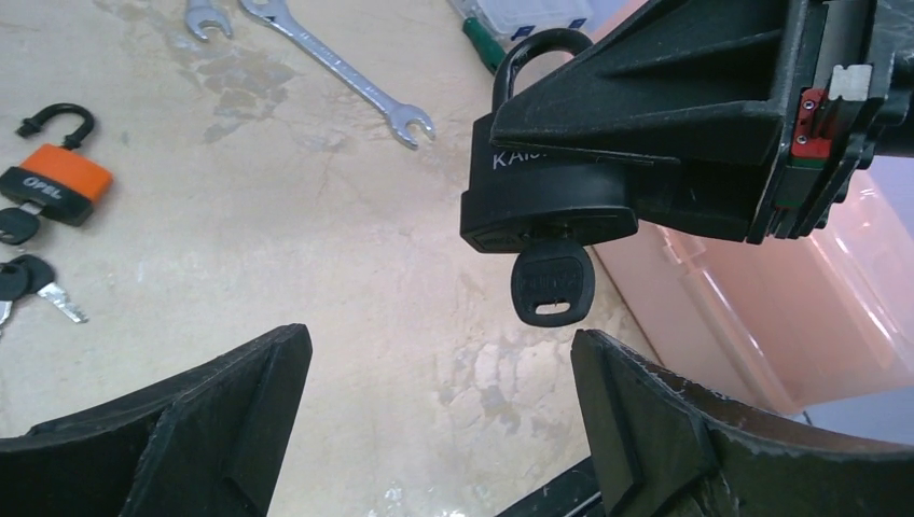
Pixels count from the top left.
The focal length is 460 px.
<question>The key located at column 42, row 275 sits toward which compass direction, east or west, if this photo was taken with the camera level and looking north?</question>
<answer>west</answer>
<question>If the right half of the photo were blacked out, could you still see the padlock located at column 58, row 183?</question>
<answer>yes</answer>
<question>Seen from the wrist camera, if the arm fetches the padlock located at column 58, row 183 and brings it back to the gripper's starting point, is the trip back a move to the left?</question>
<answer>no</answer>
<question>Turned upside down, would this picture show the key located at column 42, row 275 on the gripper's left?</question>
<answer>no</answer>
